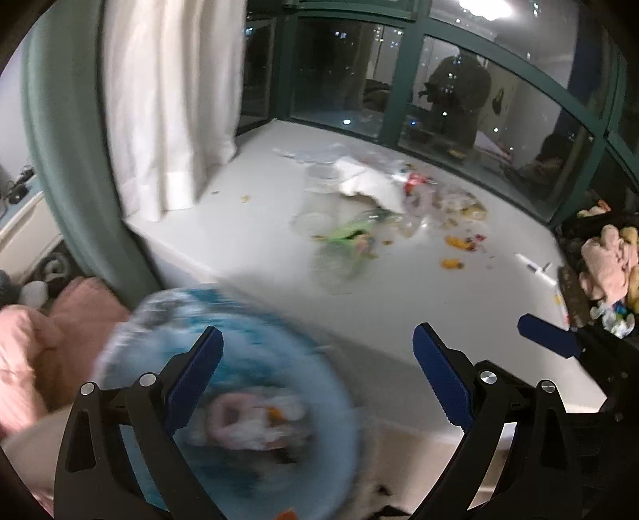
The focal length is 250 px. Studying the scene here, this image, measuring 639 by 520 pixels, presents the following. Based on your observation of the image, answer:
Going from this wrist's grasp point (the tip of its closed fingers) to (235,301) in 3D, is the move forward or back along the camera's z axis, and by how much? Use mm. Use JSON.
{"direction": "forward", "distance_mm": 88}

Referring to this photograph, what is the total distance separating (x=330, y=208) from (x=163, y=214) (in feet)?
1.169

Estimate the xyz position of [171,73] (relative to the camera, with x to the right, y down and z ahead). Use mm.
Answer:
(-256, -327, 278)

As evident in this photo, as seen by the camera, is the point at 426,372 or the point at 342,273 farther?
the point at 342,273

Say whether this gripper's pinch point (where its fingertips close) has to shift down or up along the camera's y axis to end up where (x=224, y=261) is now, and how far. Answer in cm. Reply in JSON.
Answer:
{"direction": "up", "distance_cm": 3.4}

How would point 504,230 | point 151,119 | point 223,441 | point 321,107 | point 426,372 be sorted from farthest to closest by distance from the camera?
point 321,107 > point 504,230 > point 151,119 > point 223,441 > point 426,372

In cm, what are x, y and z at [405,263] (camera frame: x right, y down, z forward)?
(16.5, 0.5, 44.0)

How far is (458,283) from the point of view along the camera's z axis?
0.420m

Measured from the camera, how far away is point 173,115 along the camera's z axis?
1.119ft

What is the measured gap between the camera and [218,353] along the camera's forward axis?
10.4 centimetres

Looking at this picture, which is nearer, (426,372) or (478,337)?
(426,372)

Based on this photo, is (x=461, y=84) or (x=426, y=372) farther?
(x=461, y=84)

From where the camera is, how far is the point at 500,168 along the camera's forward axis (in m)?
0.706

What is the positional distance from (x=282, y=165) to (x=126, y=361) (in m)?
0.598

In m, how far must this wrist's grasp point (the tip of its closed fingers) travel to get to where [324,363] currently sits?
0.088

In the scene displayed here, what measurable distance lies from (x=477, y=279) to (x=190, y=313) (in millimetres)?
512

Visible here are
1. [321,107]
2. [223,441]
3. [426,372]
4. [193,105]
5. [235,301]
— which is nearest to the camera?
[426,372]

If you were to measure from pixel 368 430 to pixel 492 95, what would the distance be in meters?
0.984

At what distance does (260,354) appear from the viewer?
289 millimetres

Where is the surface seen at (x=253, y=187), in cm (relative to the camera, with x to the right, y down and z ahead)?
(-15.1, -17.1, 55.0)

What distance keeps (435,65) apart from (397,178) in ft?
1.644

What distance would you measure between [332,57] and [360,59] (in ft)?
0.350

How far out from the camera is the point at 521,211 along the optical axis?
740mm

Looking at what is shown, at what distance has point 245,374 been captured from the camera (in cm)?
32.5

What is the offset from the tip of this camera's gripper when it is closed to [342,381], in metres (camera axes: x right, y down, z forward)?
(0.021, 0.066, 0.055)

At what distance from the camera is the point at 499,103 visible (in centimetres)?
54.5

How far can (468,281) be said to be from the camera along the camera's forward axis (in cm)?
42.8
